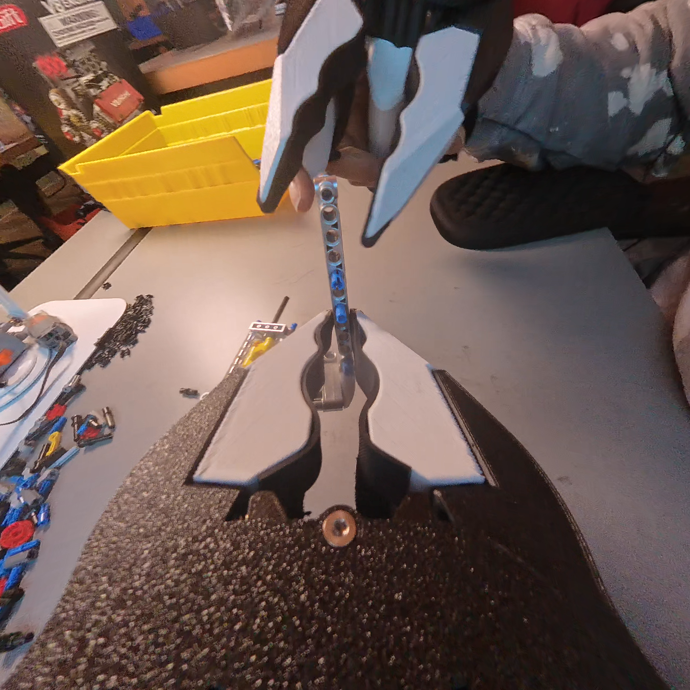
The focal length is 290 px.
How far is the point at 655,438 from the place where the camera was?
163 millimetres

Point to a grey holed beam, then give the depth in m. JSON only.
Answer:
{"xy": [333, 257], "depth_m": 0.117}

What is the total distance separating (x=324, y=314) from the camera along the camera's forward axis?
5.11 inches

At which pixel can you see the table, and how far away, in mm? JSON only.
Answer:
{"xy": [485, 336], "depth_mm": 225}

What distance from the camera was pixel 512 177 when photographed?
0.308 meters

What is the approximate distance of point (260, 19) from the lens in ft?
1.844

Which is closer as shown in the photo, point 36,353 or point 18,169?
point 36,353

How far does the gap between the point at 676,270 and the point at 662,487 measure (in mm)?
172

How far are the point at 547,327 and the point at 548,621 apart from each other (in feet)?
0.727

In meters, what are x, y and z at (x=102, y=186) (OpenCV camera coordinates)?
(-0.342, -0.223, 0.408)

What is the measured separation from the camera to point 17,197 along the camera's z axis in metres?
1.429

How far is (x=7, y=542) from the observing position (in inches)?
7.69

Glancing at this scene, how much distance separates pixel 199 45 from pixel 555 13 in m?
0.790

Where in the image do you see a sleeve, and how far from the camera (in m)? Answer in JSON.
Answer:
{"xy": [582, 97], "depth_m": 0.227}

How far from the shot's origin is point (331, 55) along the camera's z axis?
0.123 m

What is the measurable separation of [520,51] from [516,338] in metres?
0.205

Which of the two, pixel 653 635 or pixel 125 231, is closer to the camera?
pixel 653 635

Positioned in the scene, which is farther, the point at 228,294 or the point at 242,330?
the point at 228,294

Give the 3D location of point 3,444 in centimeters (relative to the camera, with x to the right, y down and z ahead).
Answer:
(-29.9, 8.7, 25.3)

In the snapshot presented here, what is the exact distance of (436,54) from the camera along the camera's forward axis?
12.1 centimetres
